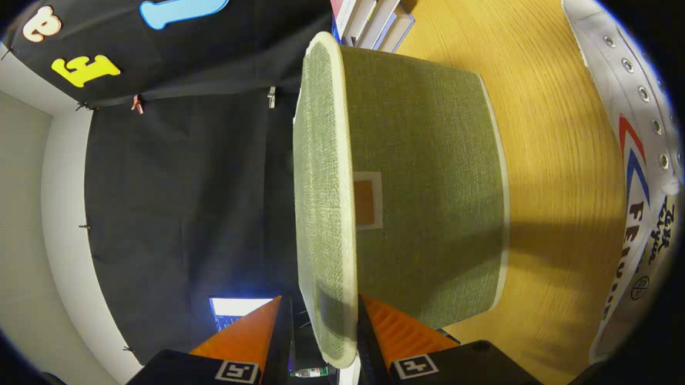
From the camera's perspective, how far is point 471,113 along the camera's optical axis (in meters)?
0.20

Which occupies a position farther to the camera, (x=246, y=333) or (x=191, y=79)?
(x=191, y=79)

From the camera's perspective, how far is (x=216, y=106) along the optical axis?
1.02 meters

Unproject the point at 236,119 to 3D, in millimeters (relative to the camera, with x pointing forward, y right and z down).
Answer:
(1037, -478, -384)

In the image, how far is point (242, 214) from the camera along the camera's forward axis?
102.1 centimetres

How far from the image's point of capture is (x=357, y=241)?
159 millimetres

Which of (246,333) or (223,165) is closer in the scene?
(246,333)

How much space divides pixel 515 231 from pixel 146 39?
115.1cm

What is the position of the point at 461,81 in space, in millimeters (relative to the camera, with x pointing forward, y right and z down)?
(199, 114, -119)

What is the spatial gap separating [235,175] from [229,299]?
0.60m

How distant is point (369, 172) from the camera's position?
164 millimetres

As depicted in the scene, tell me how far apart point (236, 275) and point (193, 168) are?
58.6 cm

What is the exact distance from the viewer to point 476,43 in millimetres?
199

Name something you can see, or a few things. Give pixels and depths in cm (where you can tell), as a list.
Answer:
- lit screen [233,307]: 86.9 cm
- wooden table [561,161]
- green fabric storage box [430,192]: 17.6 cm
- white canvas shoe [643,161]

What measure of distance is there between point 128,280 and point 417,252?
139.7cm

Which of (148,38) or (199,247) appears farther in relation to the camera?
(199,247)

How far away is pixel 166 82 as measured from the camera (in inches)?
34.55

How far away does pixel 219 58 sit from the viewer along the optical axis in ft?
2.68
